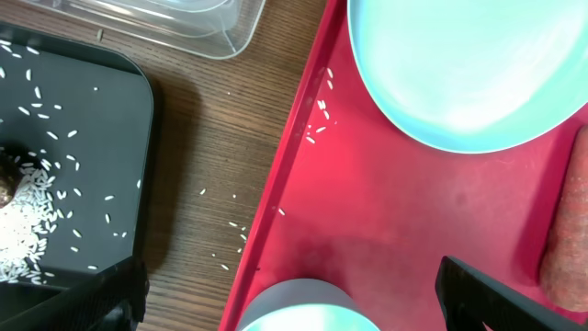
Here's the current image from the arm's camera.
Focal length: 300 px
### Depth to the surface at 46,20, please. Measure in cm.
17.8 cm

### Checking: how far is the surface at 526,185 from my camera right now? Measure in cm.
23.4 cm

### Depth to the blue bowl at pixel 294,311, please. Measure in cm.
18.4 cm

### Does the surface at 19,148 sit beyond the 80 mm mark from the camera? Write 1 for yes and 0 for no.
1

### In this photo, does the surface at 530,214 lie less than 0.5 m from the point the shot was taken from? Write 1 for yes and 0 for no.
1

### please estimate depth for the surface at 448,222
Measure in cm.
23.6 cm

